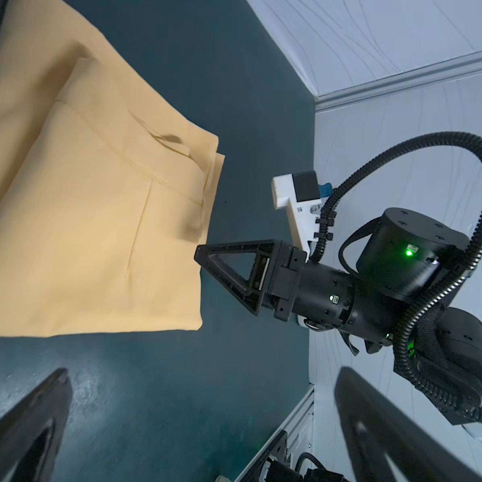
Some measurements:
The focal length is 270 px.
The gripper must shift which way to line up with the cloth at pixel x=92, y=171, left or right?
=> That's left.
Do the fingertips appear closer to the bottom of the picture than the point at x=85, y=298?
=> Yes.
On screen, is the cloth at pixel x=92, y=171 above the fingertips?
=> Yes.
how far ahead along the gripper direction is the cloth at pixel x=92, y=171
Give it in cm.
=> Estimated 14.7 cm.
